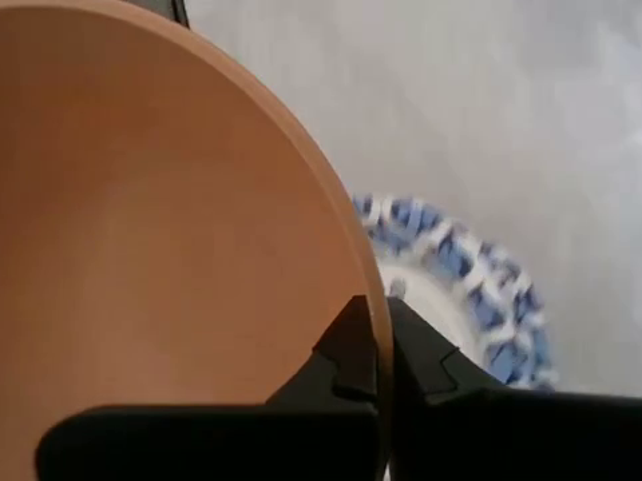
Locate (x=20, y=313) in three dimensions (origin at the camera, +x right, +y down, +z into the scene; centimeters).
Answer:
(-9.7, 2.3, 13.9)

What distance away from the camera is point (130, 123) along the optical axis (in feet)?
0.386

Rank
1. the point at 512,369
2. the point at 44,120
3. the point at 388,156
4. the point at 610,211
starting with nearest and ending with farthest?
the point at 44,120 < the point at 512,369 < the point at 610,211 < the point at 388,156

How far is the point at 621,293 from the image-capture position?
0.238m

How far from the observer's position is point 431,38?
1.029 ft

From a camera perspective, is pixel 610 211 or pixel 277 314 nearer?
pixel 277 314

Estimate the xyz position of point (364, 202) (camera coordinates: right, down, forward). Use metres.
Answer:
(0.024, -0.021, 0.238)

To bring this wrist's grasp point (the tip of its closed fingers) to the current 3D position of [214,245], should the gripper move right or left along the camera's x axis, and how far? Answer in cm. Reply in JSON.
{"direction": "left", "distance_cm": 4.3}

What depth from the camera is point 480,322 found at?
19.4 cm

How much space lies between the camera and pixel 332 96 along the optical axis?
35.3 centimetres

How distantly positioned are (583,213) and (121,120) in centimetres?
24.9

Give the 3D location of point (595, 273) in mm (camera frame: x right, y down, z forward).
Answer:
(158, 19, 246)

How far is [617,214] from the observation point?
0.795 feet

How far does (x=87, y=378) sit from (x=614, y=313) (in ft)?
0.853

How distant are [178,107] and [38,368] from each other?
98mm

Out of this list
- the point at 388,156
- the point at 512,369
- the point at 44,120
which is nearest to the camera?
the point at 44,120

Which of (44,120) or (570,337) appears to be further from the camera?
(570,337)

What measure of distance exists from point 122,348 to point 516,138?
0.836 feet

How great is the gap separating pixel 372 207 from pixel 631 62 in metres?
0.174

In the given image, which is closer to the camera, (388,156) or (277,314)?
(277,314)

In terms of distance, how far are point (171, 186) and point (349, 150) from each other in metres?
0.230

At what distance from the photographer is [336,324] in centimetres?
8.7

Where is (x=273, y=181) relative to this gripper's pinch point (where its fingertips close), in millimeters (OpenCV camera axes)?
(-24, -34, 2)

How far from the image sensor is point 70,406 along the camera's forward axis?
0.455ft

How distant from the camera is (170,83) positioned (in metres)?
0.106

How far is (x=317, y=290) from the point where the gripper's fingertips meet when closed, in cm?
1.4

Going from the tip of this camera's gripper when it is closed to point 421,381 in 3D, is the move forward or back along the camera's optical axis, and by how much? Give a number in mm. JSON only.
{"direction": "back", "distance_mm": 45}
